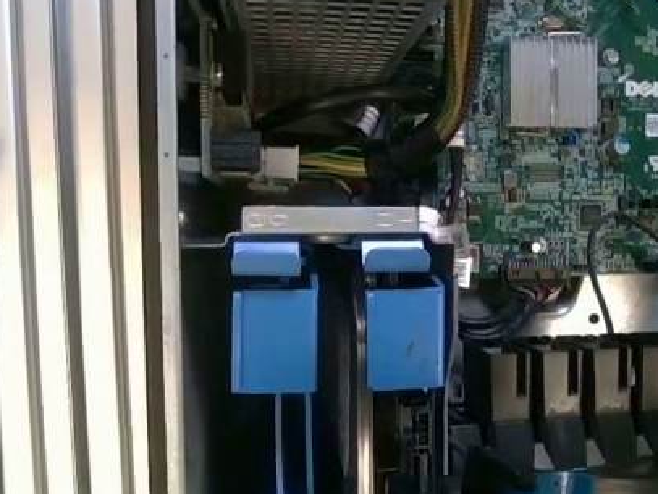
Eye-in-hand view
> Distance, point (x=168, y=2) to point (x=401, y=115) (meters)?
~0.166 m
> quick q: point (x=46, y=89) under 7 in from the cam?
no
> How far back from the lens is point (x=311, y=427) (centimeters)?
~19.8 cm
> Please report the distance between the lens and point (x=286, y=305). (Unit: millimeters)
~158 mm
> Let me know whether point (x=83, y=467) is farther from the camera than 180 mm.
yes
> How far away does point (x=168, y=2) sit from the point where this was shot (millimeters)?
~139 mm
